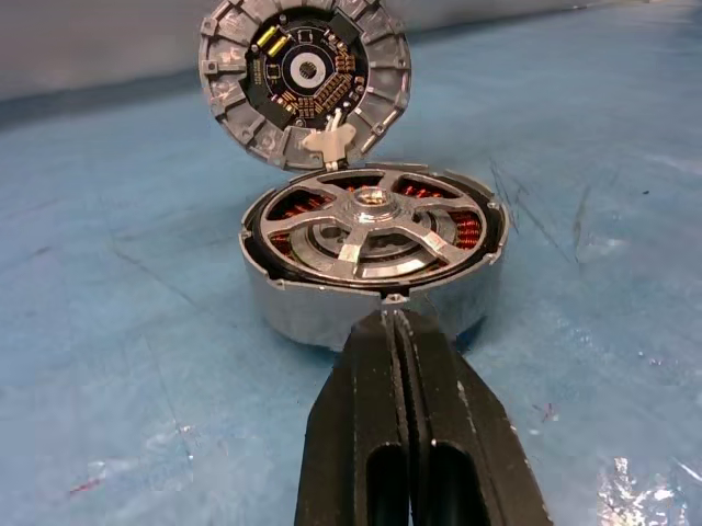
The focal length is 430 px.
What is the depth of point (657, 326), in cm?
14.7
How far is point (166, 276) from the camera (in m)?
0.194
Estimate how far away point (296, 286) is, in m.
0.118
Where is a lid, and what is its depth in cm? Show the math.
Position in the image: (305, 77)
Edge pixels: (203, 84), (409, 84)
Apparent size = 409 − 203 = 206 px
True size ≈ 9.2 cm
Distance from the camera = focal length × true size / apparent size = 430 × 9.2 / 206 = 19.2 cm
